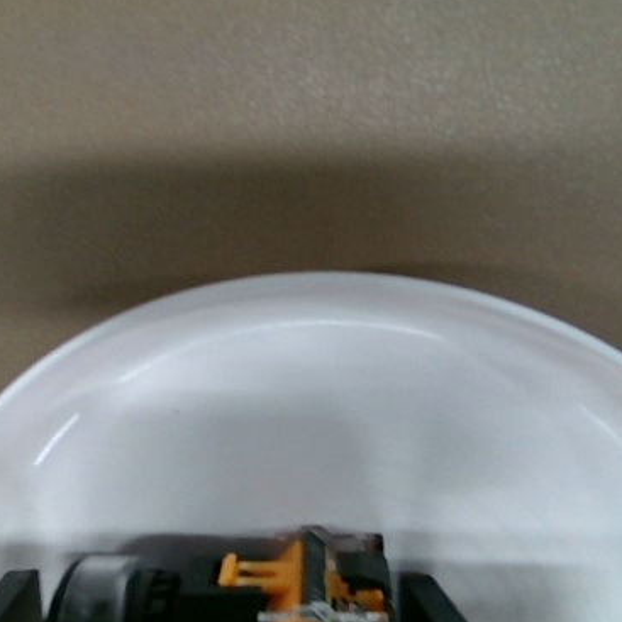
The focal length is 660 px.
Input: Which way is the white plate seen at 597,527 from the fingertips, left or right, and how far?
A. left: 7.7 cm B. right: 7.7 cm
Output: B
